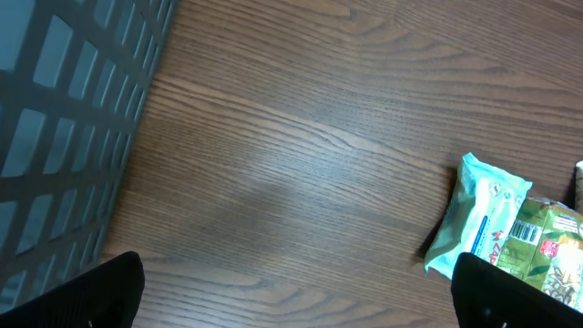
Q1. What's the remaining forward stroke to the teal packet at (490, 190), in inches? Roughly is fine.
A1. about 7 inches

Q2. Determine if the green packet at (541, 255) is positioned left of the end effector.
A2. no

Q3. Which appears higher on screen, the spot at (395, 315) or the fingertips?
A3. the fingertips

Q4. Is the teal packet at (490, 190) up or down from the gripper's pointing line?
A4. down

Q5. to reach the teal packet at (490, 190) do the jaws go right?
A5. yes

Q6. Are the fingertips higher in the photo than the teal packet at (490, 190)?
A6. no

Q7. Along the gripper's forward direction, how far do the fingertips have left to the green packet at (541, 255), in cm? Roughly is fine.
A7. about 15 centimetres

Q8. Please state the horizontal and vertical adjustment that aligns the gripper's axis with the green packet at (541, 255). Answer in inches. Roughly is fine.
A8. right 10 inches, then down 5 inches

